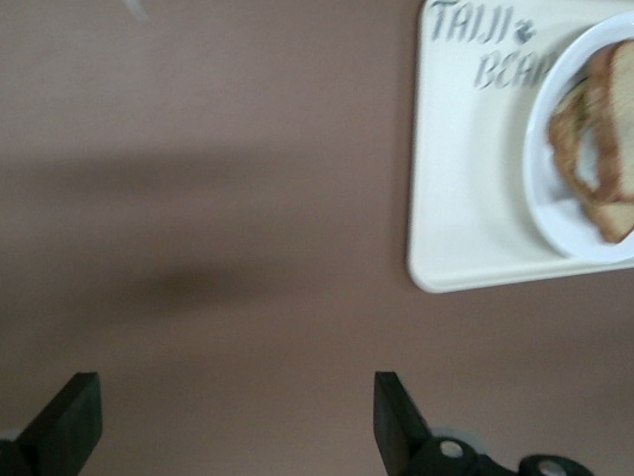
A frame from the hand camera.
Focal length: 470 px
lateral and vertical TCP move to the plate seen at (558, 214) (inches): 11 to the right, then 1 up
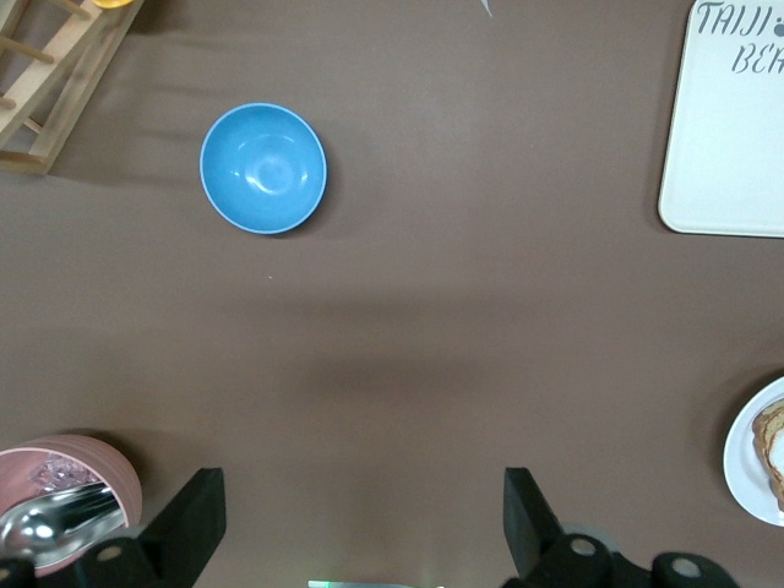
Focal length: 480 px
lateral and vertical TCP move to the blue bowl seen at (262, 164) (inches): 6 to the left, then 7 up
